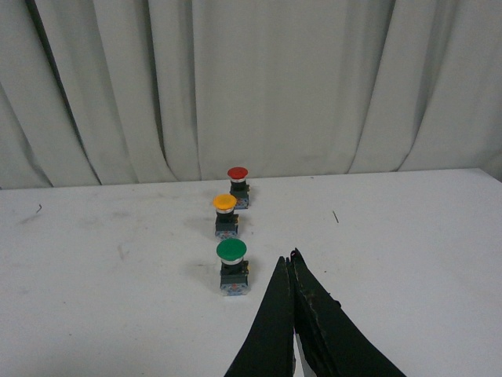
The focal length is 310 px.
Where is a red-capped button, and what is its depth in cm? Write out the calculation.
Pixel: (236, 173)
Edge pixels: (227, 173), (247, 173)
Span in pixels = 247 - 227 = 20 px
Real span ≈ 3.6 cm
Depth = focal length * real span / span in pixels = 310 * 3.6 / 20 = 55.8 cm
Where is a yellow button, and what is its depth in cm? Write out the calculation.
Pixel: (223, 202)
Edge pixels: (212, 202), (236, 202)
Span in pixels = 236 - 212 = 24 px
Real span ≈ 3.7 cm
Depth = focal length * real span / span in pixels = 310 * 3.7 / 24 = 47.8 cm
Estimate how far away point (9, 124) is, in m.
0.604
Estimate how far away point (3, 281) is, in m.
0.463
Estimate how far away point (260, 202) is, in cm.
62.5
